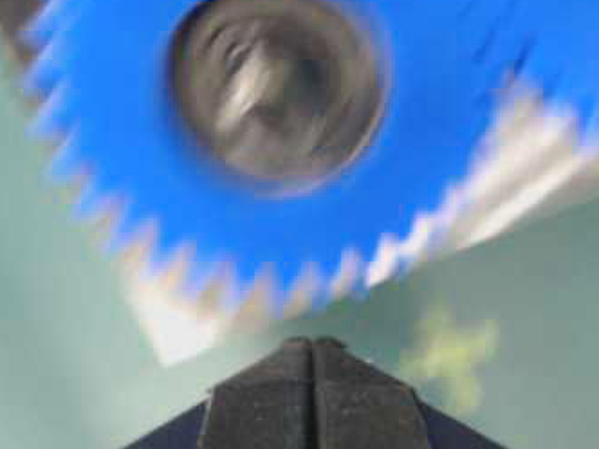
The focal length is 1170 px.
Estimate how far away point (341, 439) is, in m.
0.115
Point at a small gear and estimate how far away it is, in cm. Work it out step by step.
Location: (278, 87)
Opposite edges: (46, 98), (493, 98)
Size in the image = 493 - 46 = 447 px
True size ~ 5.9 cm
Depth = focal length * true size / size in the image = 1170 * 5.9 / 447 = 15.4 cm
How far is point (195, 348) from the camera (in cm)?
24.4
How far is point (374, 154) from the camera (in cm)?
16.0
